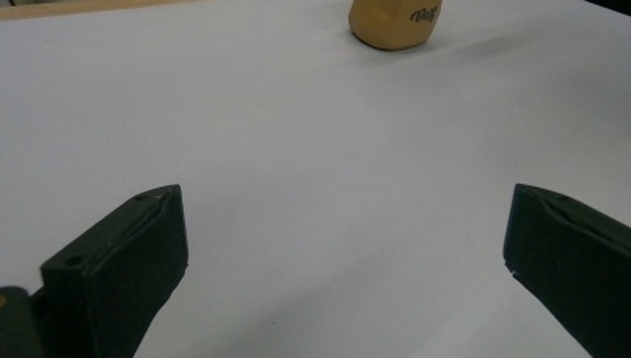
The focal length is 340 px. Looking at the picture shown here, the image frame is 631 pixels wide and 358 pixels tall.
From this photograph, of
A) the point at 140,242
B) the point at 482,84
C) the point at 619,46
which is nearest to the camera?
the point at 140,242

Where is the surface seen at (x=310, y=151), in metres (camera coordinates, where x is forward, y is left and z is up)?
(0.208, 0.003, 0.017)

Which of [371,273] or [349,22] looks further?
[349,22]

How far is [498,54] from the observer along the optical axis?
34.2 centimetres

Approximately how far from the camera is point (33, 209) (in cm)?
15.7

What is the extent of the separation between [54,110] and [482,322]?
0.264 m

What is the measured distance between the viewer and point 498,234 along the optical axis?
0.178 meters

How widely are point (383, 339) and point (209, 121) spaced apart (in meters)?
0.161

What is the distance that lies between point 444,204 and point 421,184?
1.8 cm

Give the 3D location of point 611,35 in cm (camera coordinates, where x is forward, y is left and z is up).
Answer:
(41.3, -35.5, 17.3)

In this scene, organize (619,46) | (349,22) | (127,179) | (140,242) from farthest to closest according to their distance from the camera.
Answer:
(619,46) > (349,22) > (127,179) > (140,242)

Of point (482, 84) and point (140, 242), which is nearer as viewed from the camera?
point (140, 242)

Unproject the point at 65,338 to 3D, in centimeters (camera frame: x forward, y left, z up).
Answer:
(5.7, 4.3, -2.7)

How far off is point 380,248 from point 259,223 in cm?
6.0

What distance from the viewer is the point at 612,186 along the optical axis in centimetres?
21.6

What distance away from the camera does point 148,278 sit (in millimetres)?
72

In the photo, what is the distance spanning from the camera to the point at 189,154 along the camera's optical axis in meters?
0.195

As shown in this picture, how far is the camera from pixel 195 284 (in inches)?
5.54

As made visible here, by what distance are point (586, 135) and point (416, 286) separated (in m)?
0.203

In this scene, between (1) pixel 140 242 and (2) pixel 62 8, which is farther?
(2) pixel 62 8

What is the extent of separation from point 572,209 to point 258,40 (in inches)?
11.34

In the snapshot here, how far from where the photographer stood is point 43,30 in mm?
278

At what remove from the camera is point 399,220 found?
17.8 cm
